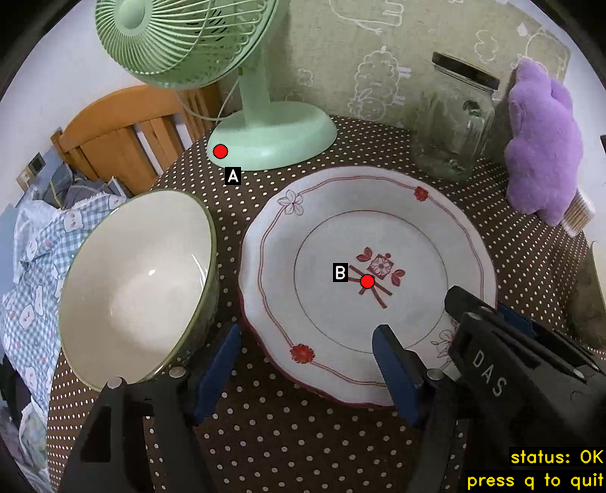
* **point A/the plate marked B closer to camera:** the plate marked B
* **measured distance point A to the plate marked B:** 22 centimetres
